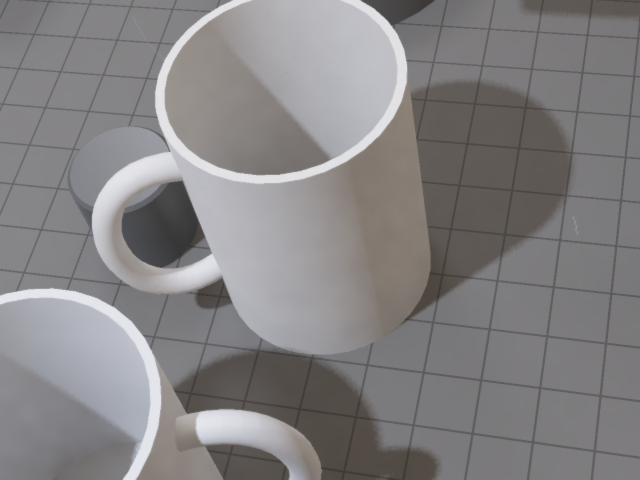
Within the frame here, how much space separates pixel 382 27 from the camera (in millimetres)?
391

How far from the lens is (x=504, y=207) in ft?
1.575

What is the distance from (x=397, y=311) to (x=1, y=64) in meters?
0.240

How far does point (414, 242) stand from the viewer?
432 millimetres

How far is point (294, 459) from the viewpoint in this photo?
0.354m

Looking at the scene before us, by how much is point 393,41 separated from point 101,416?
166 millimetres

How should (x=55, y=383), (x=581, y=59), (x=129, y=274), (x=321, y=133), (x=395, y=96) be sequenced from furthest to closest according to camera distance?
(x=581, y=59)
(x=321, y=133)
(x=129, y=274)
(x=55, y=383)
(x=395, y=96)

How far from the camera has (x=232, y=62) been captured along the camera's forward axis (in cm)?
42.4

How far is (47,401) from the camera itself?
15.95 inches

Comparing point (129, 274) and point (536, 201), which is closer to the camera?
point (129, 274)

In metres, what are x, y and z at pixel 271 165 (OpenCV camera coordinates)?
(-0.019, -0.030, 0.478)

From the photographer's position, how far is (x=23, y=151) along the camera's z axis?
533 millimetres

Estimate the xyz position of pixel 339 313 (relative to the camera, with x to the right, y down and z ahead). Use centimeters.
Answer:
(0.7, 2.6, 43.0)

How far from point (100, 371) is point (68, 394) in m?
0.020

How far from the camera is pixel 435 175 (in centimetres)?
49.4

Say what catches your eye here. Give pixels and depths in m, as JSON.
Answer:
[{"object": "mug", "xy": [278, 116], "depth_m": 0.457}]

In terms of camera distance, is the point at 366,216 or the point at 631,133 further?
the point at 631,133

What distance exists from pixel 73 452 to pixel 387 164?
161mm
